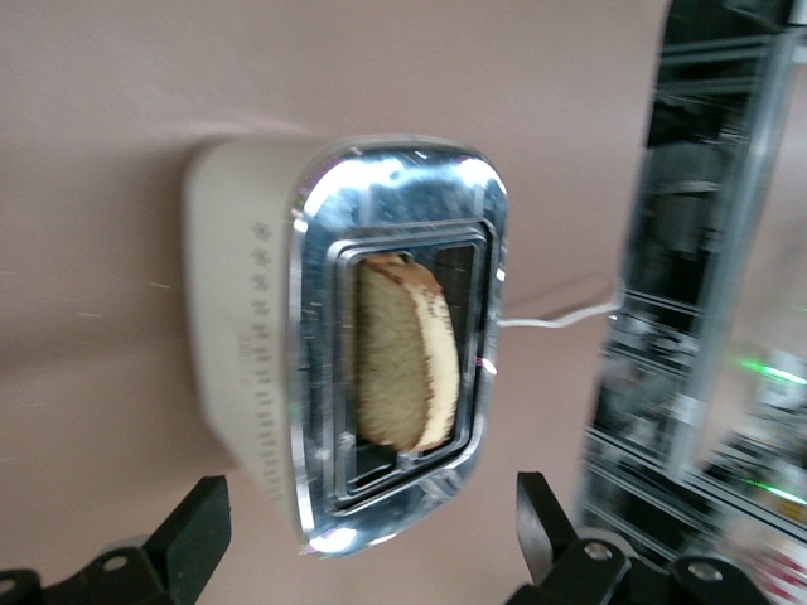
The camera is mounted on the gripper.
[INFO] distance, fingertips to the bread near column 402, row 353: 8.7 cm.
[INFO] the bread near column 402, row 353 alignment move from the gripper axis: Right: 1.0 cm; up: 2.6 cm.
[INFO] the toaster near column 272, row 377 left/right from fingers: Left: 5.7 cm.
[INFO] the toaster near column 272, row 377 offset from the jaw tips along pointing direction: 9.0 cm.
